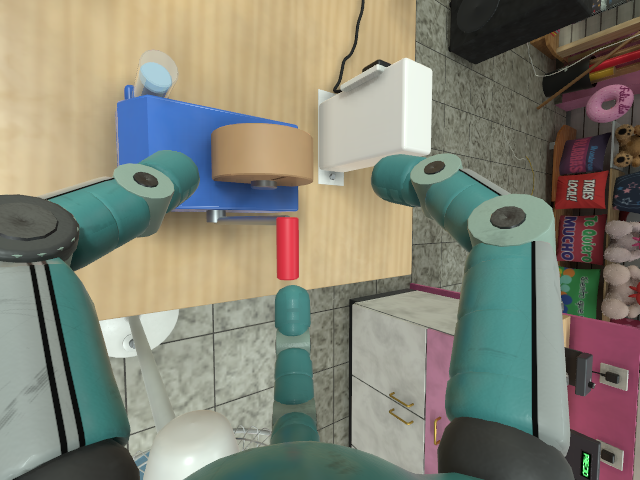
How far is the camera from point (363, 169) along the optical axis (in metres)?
0.634

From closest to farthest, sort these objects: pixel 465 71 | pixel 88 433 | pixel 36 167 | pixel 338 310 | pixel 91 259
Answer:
pixel 88 433 < pixel 91 259 < pixel 36 167 < pixel 338 310 < pixel 465 71

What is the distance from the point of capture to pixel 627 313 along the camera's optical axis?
2.718 m

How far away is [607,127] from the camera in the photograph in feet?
10.508

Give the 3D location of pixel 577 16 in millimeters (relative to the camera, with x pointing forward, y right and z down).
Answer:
(1803, 1494, -1296)

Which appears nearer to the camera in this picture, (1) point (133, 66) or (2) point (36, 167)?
(2) point (36, 167)

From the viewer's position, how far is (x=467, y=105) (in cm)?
237.9

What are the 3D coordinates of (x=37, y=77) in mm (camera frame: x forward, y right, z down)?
(349, -317, -183)

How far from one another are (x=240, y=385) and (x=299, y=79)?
4.427 feet

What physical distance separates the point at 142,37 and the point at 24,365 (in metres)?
0.494

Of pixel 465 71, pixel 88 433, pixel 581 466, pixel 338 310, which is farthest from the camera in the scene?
pixel 465 71

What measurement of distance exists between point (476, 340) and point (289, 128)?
0.308m

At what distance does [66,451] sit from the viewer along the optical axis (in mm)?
42

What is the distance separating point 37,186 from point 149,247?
0.437 feet

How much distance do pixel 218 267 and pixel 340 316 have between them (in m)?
1.370

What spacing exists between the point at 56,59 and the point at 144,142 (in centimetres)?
15.9

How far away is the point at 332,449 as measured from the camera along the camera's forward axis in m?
0.032

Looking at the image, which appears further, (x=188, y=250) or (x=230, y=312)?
(x=230, y=312)

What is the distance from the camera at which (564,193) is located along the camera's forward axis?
3.089 m

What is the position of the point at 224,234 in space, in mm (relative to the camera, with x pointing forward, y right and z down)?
(478, -147, -8)

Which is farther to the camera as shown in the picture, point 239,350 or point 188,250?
point 239,350

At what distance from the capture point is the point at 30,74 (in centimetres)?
34.6

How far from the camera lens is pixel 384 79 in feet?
1.414
